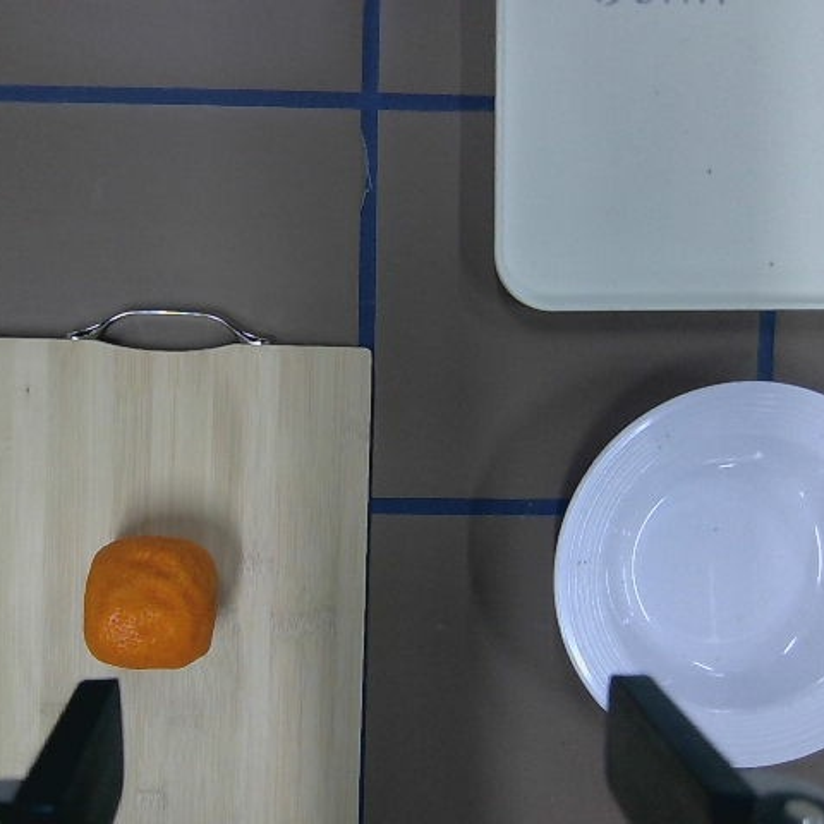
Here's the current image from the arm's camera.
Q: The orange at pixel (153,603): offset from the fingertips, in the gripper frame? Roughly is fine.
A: Left 0.09 meters / down 0.06 meters / forward 0.23 meters
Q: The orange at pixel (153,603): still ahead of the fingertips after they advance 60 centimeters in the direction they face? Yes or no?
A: No
